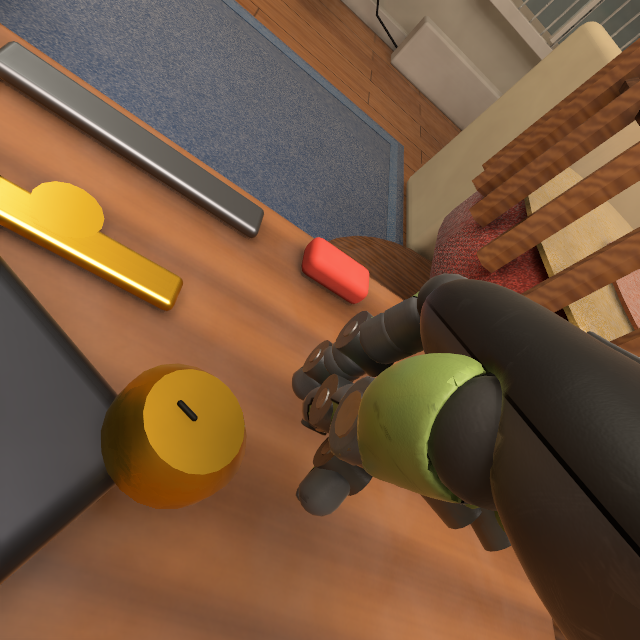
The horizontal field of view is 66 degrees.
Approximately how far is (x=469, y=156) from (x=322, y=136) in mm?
613

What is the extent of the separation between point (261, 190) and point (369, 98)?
4.427 ft

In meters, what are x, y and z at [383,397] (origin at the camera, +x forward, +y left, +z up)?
(0.102, -0.013, -0.016)

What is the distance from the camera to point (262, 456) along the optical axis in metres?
0.239

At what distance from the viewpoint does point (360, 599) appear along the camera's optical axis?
0.235 m

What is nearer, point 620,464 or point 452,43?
point 620,464

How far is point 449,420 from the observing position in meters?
0.087

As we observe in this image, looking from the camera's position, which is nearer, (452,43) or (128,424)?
(128,424)

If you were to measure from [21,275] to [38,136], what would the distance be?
0.275ft

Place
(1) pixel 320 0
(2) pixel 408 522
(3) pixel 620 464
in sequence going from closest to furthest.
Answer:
(3) pixel 620 464 < (2) pixel 408 522 < (1) pixel 320 0

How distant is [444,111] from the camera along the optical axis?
3.310 metres

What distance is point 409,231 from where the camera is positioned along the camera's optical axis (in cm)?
208.7

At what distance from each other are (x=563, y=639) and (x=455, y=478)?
67.51 inches

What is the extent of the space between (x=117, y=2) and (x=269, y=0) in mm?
1054

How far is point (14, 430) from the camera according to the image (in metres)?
0.134

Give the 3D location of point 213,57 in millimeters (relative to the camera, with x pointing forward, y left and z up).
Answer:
(1833, 399, 983)

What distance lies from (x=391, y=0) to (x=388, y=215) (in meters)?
1.956

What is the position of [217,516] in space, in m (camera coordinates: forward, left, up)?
(0.210, 0.044, -0.084)

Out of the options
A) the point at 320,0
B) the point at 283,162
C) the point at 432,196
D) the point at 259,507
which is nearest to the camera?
the point at 259,507

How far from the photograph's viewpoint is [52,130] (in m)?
0.252

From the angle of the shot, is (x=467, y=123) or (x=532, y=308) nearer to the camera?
(x=532, y=308)

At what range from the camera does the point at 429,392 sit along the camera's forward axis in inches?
3.60

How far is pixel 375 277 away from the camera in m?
1.673
